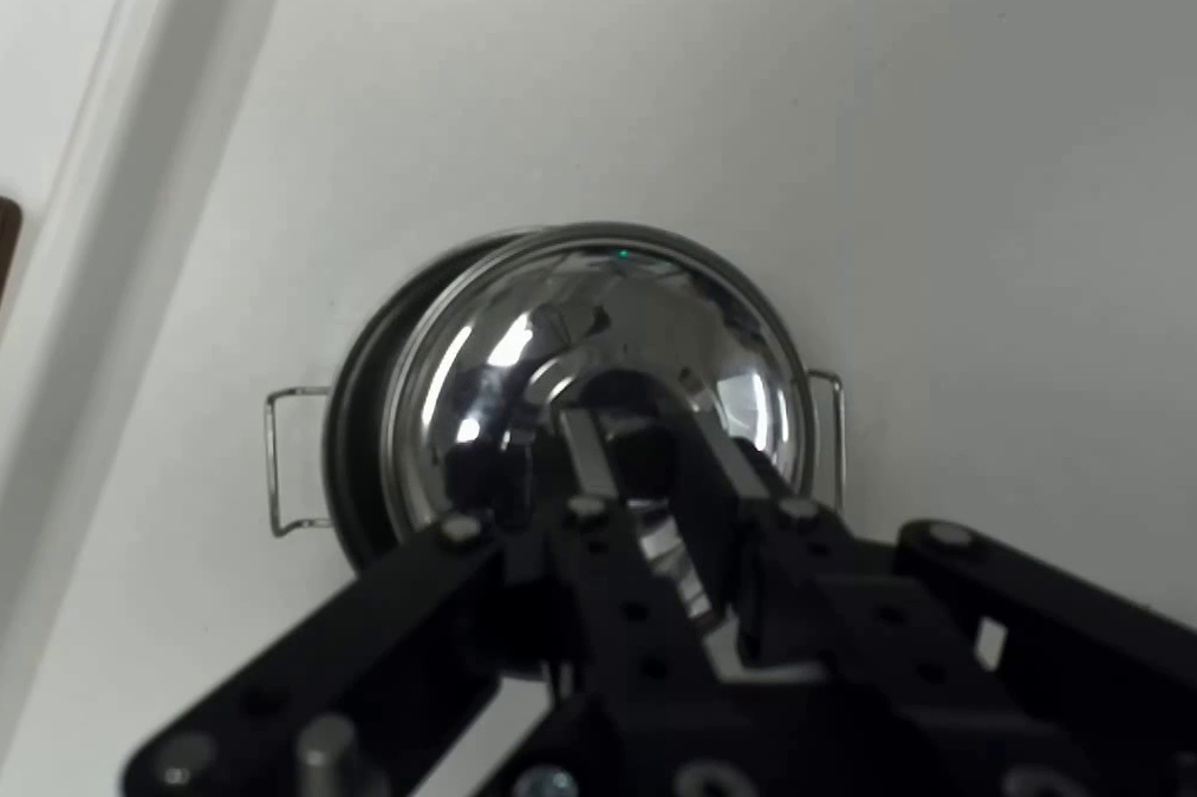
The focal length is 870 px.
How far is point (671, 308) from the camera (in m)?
0.19
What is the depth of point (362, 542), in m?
0.19
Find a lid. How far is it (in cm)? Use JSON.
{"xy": [599, 317], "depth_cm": 18.5}
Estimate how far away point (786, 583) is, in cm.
11.7
